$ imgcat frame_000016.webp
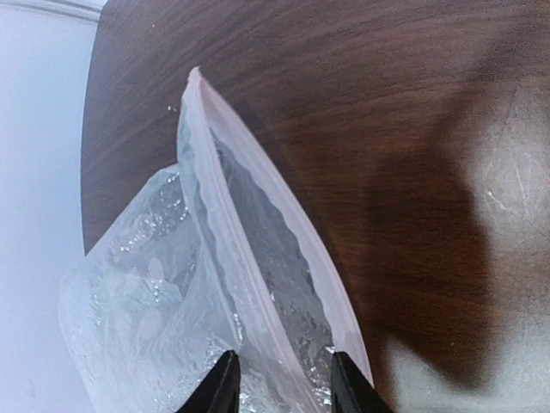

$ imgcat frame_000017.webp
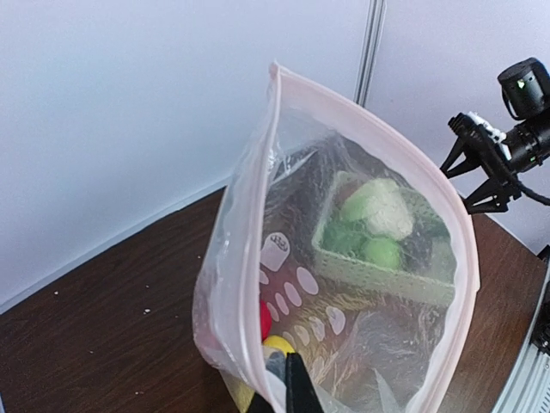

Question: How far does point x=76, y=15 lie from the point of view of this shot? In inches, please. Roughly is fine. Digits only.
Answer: 11

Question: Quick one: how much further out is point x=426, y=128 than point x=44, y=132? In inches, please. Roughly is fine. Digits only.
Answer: 15

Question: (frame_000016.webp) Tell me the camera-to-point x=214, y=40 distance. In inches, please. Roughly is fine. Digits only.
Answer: 6

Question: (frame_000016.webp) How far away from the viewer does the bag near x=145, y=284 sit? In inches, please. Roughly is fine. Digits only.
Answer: 8

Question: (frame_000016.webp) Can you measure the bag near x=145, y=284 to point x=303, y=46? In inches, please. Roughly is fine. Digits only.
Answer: 8

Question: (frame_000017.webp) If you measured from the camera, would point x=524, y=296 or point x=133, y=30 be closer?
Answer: point x=133, y=30

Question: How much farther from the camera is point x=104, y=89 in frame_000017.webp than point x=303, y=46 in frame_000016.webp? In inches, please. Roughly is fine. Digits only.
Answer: 10

